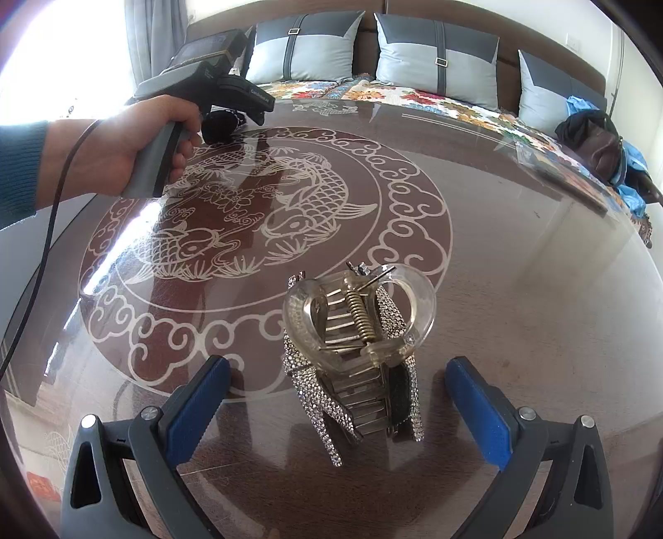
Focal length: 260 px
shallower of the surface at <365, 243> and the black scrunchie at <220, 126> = the surface at <365, 243>
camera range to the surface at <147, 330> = 12.2 cm
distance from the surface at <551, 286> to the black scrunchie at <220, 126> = 39.4 cm
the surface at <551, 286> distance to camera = 13.9 cm
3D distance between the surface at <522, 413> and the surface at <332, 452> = 7.2 cm
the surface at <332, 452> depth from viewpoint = 8.6 cm
